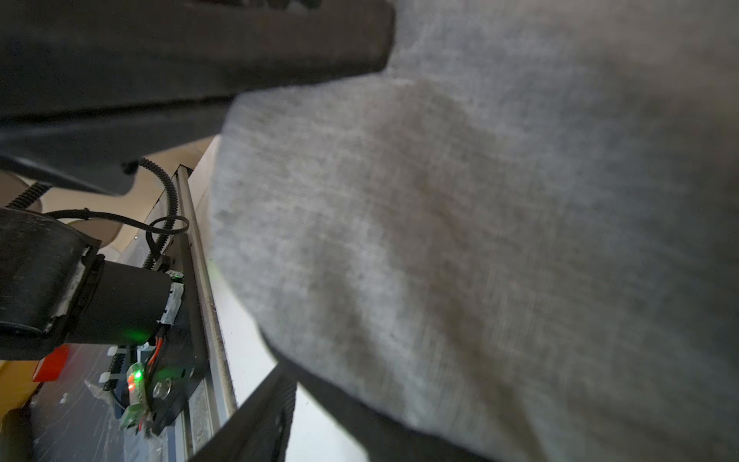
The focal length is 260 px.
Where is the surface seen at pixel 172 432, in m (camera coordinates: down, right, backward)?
(0.143, -0.149, -0.195)

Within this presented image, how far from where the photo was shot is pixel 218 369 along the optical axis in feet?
0.629

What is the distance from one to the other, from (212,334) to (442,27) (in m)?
0.246

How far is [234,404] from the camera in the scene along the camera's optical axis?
17.3 cm

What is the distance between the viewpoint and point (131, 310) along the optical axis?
22.0 centimetres

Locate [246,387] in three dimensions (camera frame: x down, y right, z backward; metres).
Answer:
(0.098, -0.082, -0.172)

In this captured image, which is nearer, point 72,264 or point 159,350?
point 72,264

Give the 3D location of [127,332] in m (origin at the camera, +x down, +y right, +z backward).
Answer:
(0.083, -0.208, -0.222)

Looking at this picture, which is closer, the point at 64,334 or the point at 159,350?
the point at 64,334

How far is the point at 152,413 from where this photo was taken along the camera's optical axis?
205mm

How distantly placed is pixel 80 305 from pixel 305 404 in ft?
0.648

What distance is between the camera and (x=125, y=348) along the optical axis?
25.1 centimetres

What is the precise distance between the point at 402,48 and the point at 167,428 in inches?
11.00

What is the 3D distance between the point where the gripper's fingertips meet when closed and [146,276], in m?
0.248

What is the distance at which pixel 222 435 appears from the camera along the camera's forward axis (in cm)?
6.3

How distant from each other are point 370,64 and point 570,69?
0.132ft

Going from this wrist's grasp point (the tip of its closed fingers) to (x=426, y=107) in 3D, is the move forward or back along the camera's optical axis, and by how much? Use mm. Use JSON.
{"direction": "back", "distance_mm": 39}

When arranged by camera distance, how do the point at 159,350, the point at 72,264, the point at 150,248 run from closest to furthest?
the point at 72,264, the point at 159,350, the point at 150,248

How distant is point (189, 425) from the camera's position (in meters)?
0.190

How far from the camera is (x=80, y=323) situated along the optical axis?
0.198m

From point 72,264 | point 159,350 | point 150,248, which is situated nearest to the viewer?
point 72,264

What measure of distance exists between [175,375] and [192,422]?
3.8 centimetres

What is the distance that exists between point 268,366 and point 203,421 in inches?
2.62

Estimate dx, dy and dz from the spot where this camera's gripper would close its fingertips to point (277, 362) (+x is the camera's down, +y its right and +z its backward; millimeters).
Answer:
(-23, -21, 39)

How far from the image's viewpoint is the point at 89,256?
0.207 metres

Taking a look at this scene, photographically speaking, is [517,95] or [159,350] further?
[159,350]

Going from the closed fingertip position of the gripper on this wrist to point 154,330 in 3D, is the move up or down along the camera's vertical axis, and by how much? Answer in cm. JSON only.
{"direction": "down", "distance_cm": 3.6}
